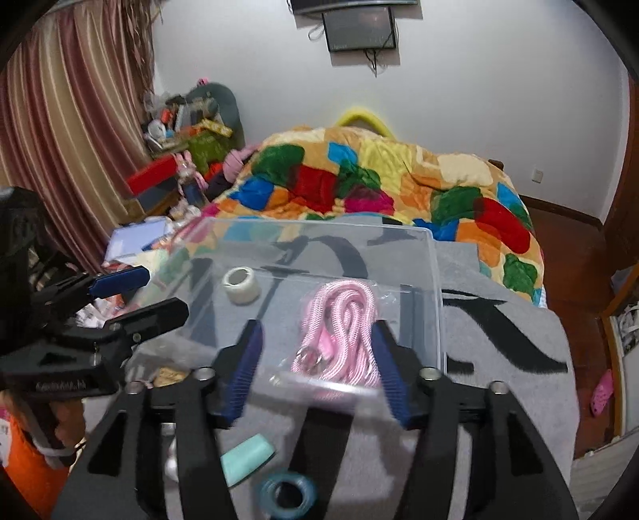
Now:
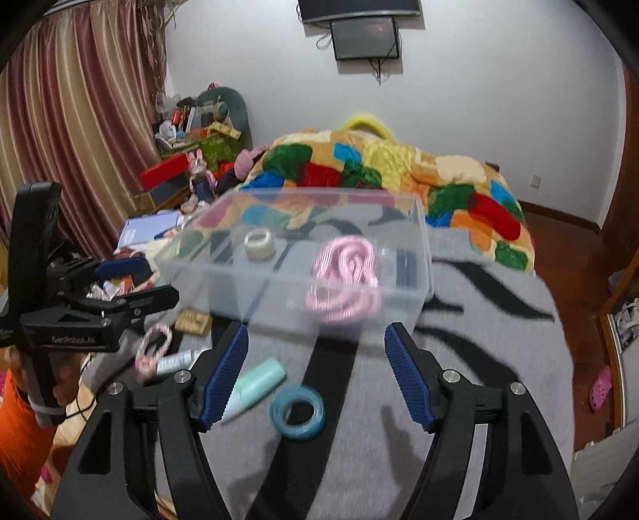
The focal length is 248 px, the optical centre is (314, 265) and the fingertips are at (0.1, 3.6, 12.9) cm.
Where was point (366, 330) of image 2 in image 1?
[362, 401]
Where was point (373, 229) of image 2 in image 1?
[372, 250]
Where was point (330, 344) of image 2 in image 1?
[322, 417]
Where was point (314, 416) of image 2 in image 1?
[304, 502]
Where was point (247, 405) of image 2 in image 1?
[236, 481]
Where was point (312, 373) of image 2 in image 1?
[300, 454]
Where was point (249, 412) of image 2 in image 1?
[238, 487]
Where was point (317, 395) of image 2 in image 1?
[306, 479]
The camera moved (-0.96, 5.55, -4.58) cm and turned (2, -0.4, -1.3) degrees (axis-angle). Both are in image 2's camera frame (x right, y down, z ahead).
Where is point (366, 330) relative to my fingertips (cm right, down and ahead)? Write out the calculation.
In image 1: (362, 401)
Lens distortion: too large to triangulate
Depth by eye: about 19.3 cm
Right of the camera: about 4.3 cm
Down from the camera: about 5.2 cm
Offset = (right, down, depth) - fingertips = (4.3, 5.2, 19.3) - (0.1, 3.6, 12.9) = (4.2, 1.6, 6.4) cm
Would the fingertips close on that exact spot? no
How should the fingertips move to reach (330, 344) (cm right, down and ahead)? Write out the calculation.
In image 1: (322, 417)
Lens distortion: too large to triangulate
Depth by eye: about 21.0 cm
Right of the camera: about 1.4 cm
Down from the camera: about 6.9 cm
Offset = (right, down, depth) - fingertips = (1.4, 6.9, 21.0) - (0.1, 3.6, 12.9) = (1.3, 3.3, 8.1) cm
Would the fingertips close on that exact spot? no
